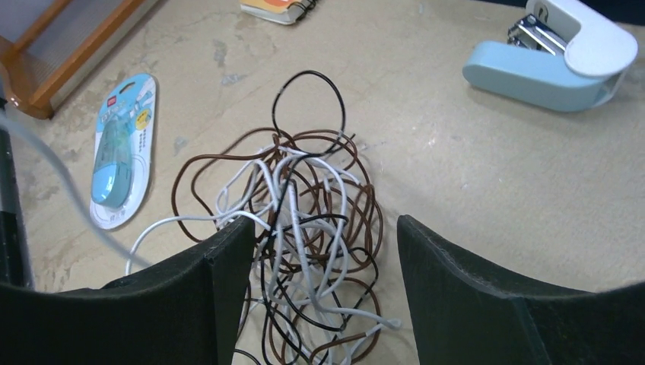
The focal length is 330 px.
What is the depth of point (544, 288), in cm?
6.8
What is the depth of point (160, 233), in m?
0.25
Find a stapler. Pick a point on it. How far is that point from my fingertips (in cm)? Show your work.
Where the fingertips would meet: pixel (325, 221), depth ≈ 15.0 cm
Stapler: pixel (560, 64), depth ≈ 15.1 cm
Ahead = object depth − fingertip depth = 15.1 − 15.0 = 0.1 cm
Right of the fingertips ≈ 10.9 cm
Down from the fingertips ≈ -7.3 cm
Straight-line distance = √(ahead² + right² + down²) = √(0.1² + 10.9² + (-7.3)²) = 13.1 cm
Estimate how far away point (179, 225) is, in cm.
24.0
